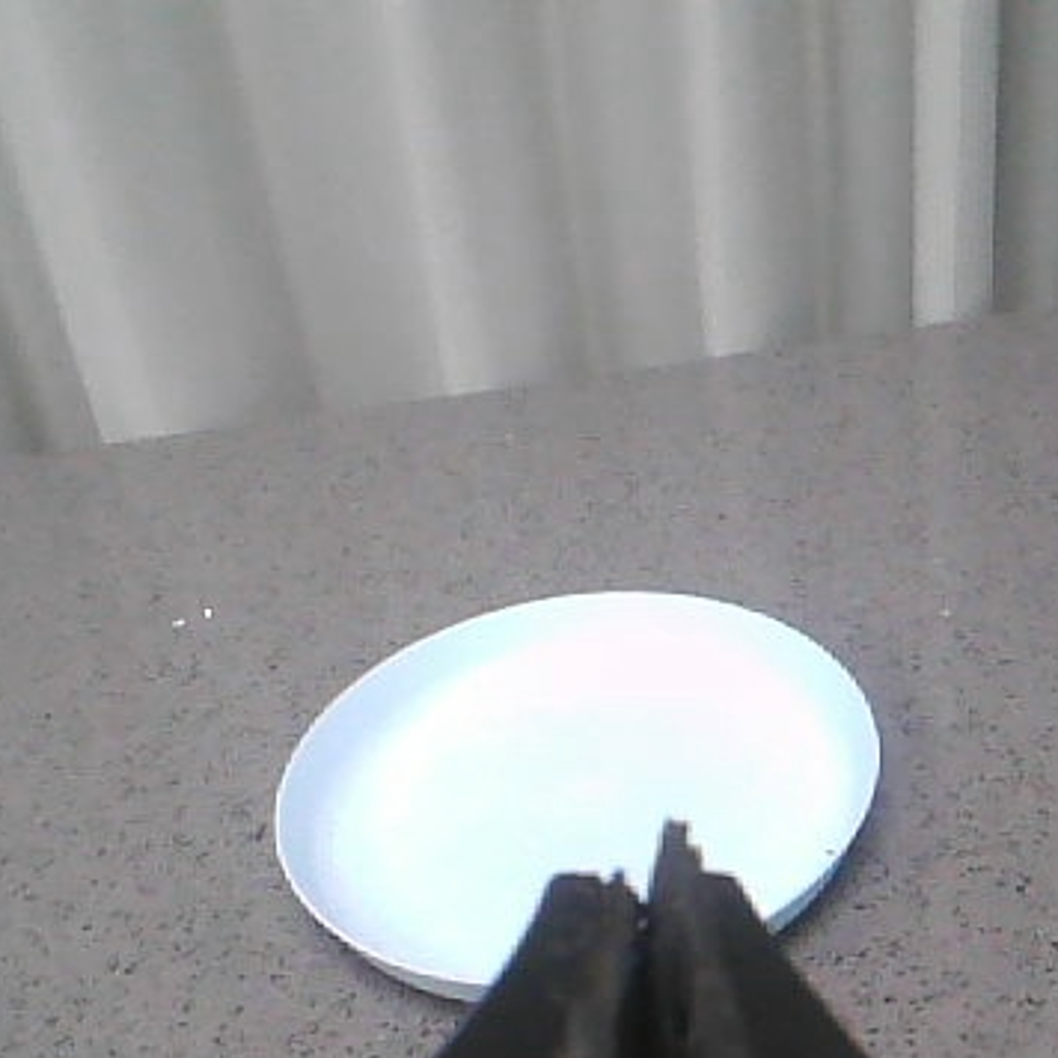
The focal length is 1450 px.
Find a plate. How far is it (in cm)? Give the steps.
Position in the image: (518, 750)
Opposite edges: (277, 850), (871, 716)
Size in pixels = sqrt((871 - 277)^2 + (850 - 716)^2) = 609 px
Physical size ≈ 18.4 cm
Distance = focal length * physical size / size in pixels = 1450 * 18.4 / 609 = 43.8 cm
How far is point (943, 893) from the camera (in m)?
0.411
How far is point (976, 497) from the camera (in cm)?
59.0
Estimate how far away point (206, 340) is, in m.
0.716
